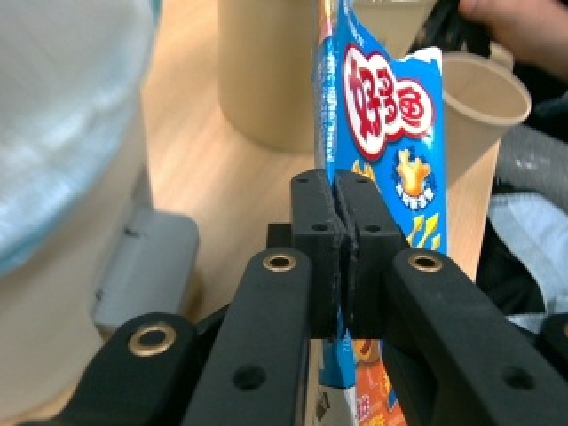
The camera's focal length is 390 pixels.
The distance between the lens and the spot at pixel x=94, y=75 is 9 cm.
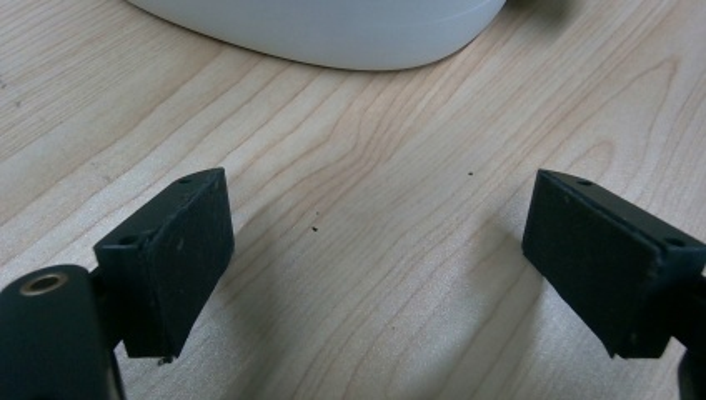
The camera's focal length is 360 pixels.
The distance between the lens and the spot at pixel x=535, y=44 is 13 cm.
